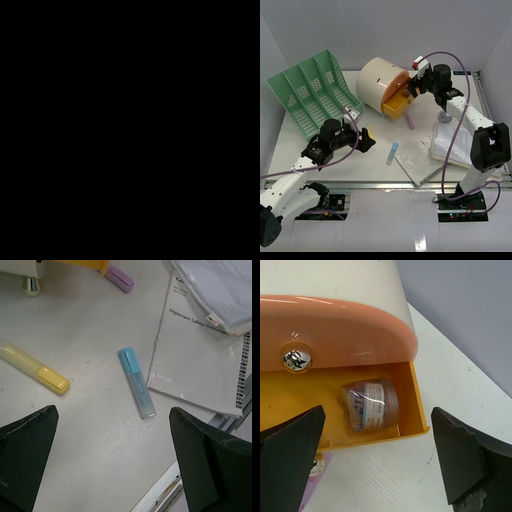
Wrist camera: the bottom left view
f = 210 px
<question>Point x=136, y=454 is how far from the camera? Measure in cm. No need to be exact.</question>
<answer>31cm</answer>
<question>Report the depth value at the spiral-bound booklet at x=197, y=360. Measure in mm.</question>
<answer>379mm</answer>
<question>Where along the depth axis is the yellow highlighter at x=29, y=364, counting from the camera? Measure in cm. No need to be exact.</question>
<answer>28cm</answer>
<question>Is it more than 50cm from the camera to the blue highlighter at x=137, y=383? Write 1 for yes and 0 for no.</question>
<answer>0</answer>
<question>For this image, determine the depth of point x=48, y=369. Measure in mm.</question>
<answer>281mm</answer>
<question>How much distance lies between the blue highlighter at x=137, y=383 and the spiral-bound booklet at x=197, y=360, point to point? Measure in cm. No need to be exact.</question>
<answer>13cm</answer>
